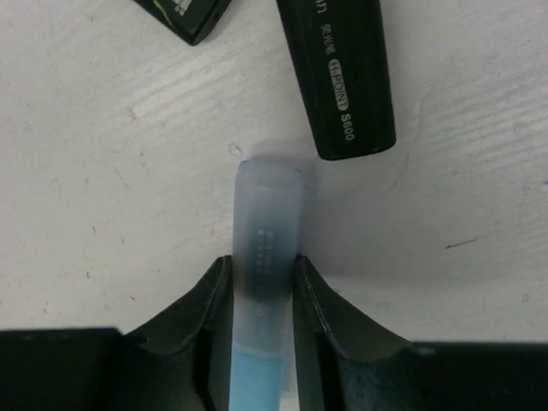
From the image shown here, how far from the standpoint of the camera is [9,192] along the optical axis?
0.17m

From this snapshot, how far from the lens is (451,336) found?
0.15 m

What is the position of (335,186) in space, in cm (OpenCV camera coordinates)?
(2.1, -0.6, 13.4)

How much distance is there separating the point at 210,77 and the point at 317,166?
4.6cm

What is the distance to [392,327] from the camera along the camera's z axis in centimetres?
15.2

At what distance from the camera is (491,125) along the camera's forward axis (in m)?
0.11

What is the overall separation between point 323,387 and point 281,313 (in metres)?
0.07

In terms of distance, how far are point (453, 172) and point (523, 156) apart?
0.02 m

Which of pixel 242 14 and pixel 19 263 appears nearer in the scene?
pixel 242 14

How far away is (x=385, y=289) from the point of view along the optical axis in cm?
14.6

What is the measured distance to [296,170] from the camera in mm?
131

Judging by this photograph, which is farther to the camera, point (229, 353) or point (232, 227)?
point (232, 227)

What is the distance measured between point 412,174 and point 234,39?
70mm

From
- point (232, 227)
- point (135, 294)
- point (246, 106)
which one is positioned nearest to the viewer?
point (246, 106)

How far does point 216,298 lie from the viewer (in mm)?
105

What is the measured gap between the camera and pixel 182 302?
100 mm

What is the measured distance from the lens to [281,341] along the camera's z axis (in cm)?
14.9

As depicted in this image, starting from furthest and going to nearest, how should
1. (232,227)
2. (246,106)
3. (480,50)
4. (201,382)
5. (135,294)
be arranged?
1. (135,294)
2. (232,227)
3. (246,106)
4. (480,50)
5. (201,382)

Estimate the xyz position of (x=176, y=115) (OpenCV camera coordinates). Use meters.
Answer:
(-0.034, -0.031, 0.137)

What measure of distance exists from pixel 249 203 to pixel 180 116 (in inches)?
1.60

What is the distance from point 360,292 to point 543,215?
0.212 feet

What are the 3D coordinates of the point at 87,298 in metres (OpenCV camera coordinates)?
(-0.091, 0.045, 0.189)
